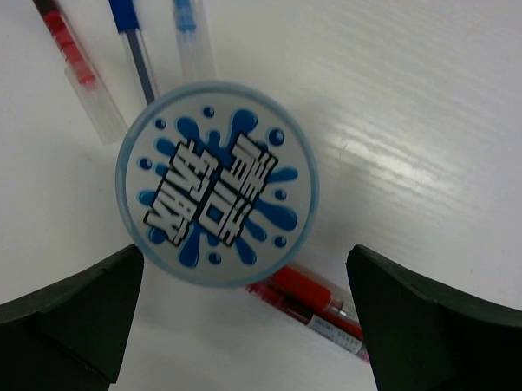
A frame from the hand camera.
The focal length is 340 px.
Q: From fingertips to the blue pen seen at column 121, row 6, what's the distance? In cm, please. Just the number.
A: 12.7
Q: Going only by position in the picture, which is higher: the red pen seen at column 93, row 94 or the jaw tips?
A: The red pen seen at column 93, row 94
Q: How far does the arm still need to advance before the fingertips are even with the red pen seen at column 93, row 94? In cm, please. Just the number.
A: 7.2
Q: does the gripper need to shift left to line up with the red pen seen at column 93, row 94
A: Yes
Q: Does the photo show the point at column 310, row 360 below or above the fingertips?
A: Below
